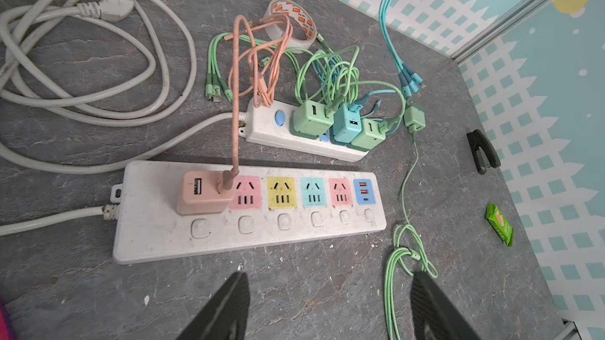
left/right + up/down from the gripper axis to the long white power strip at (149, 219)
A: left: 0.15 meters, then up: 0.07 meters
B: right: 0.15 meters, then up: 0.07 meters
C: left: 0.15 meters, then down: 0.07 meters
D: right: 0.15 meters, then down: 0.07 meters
C

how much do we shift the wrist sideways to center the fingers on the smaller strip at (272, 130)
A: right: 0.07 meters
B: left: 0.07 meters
B

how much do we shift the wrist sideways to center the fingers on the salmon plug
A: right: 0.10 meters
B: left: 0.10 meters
B

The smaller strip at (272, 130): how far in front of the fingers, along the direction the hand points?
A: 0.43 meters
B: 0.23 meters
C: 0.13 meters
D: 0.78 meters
B

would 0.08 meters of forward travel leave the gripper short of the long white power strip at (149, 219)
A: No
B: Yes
B

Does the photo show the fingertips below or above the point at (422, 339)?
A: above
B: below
A

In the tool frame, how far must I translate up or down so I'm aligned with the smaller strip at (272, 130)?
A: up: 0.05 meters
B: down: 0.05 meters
B

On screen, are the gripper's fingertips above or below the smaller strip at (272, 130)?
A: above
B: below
B

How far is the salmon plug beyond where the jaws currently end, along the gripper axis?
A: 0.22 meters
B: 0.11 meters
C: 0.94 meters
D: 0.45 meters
B

